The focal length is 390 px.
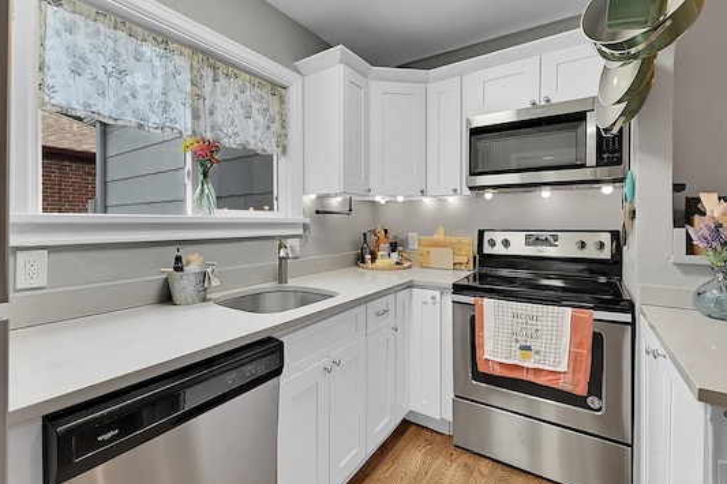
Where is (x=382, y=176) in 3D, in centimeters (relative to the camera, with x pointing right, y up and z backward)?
(12, 47, -273)

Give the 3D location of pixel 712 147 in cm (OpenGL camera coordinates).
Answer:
(154, 42, -182)

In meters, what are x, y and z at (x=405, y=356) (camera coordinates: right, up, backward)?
(0.24, -0.68, -2.38)

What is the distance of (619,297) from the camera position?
75.5 inches

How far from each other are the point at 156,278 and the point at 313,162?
123 cm

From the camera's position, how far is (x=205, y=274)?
1723 mm

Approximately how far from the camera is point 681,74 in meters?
1.85

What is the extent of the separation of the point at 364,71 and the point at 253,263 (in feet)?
4.91

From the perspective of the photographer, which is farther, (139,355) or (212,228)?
(212,228)

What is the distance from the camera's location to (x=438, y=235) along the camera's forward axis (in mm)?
2995

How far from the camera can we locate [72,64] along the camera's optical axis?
1.37 m

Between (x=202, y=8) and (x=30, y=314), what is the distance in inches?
61.8

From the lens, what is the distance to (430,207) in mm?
3091

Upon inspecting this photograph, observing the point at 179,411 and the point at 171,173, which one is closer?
the point at 179,411

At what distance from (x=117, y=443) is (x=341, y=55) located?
2.22 meters

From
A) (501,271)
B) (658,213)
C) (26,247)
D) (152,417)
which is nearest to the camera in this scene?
(152,417)

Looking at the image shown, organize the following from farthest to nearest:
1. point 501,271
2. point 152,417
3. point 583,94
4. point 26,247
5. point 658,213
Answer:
point 501,271 > point 583,94 > point 658,213 > point 26,247 > point 152,417

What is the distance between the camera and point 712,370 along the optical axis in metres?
1.03

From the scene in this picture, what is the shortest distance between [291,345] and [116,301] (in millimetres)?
741

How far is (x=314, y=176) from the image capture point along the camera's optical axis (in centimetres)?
249

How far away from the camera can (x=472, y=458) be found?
2.19 metres

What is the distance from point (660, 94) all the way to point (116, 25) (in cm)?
227

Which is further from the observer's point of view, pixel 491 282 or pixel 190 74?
pixel 491 282
